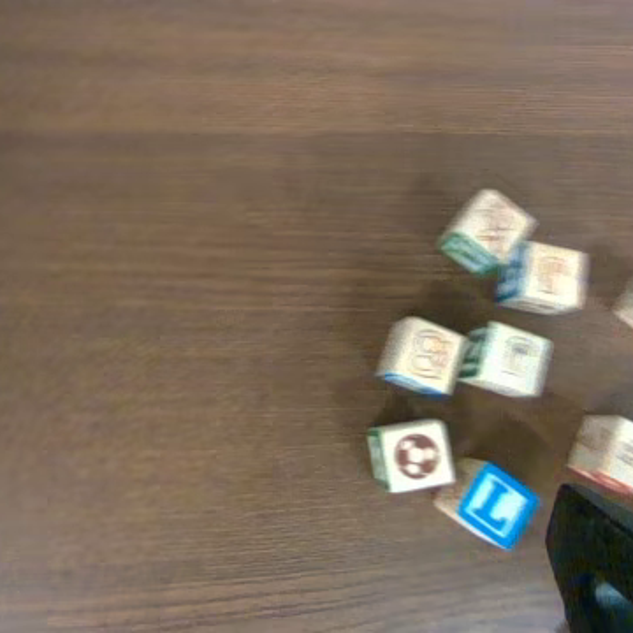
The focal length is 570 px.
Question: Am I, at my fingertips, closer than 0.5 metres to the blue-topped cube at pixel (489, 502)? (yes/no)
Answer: Yes

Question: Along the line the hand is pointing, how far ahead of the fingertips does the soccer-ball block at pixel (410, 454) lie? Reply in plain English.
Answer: Projected onto the approach axis, the distance from the fingertips to the soccer-ball block at pixel (410, 454) comes to 0.146 metres.

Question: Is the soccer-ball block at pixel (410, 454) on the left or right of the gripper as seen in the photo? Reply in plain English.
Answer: To reach the soccer-ball block at pixel (410, 454), the hand has to go right.

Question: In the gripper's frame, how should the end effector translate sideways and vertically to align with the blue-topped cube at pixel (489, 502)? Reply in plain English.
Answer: The in-plane displacement from the gripper axis to the blue-topped cube at pixel (489, 502) amounts to 0.103 metres right and 0.126 metres down.

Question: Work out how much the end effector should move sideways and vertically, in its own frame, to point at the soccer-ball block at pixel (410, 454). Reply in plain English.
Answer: The in-plane displacement from the gripper axis to the soccer-ball block at pixel (410, 454) amounts to 0.066 metres right and 0.106 metres down.

